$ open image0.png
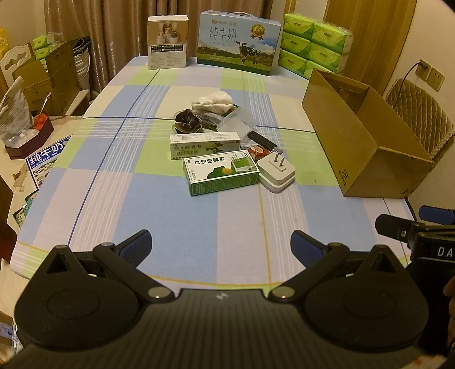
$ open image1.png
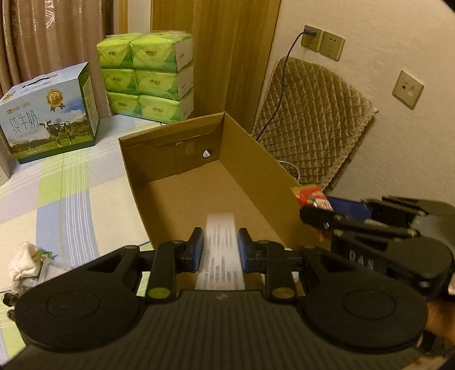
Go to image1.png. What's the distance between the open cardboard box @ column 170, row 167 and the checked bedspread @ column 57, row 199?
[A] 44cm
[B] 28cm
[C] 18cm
B

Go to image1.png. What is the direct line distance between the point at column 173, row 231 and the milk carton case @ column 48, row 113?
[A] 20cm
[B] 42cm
B

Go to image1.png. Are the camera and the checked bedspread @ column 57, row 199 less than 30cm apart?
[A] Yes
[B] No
B

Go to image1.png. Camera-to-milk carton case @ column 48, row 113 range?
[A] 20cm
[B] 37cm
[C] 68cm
B

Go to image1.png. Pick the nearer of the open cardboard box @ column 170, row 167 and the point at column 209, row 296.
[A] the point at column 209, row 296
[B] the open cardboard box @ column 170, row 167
A

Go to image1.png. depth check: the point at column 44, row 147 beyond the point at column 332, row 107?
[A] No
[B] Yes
A

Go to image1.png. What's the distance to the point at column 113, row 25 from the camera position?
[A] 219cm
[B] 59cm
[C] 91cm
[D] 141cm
C

